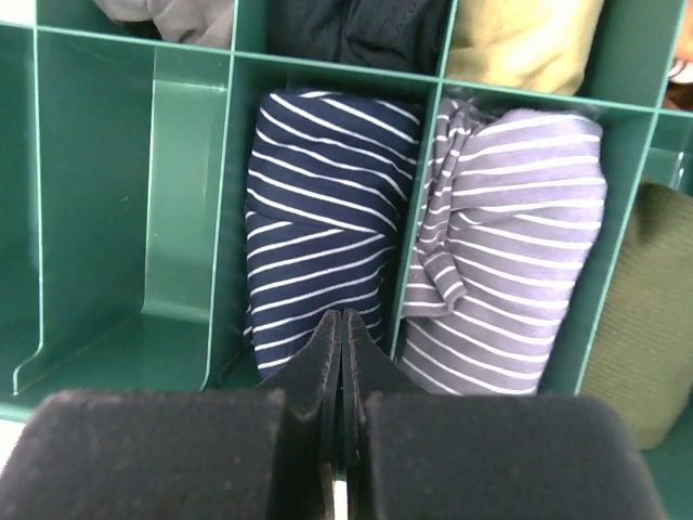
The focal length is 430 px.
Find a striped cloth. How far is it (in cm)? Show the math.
Location: (332, 163)
Opposite edges: (246, 227), (392, 249)
Apparent size = √((392 − 246)² + (249 − 227)²) = 148 px
Real size ≈ 4.9 cm
Distance = focal length × real size ÷ apparent size = 430 × 4.9 ÷ 148 = 14.2 cm
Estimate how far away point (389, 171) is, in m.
0.14
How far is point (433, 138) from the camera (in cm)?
12.9
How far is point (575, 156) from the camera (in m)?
0.12
